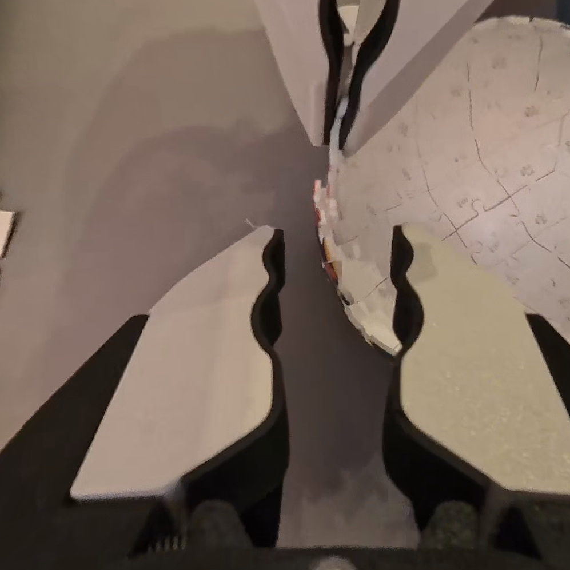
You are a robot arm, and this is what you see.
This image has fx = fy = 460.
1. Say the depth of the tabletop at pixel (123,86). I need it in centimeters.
19.5 centimeters
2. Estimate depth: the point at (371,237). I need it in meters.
0.208 meters
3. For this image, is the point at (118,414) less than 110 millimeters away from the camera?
yes
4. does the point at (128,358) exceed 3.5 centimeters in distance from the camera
yes
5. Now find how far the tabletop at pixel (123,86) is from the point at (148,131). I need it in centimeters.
2.0 centimeters
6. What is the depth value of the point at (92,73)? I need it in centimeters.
19.3 centimeters
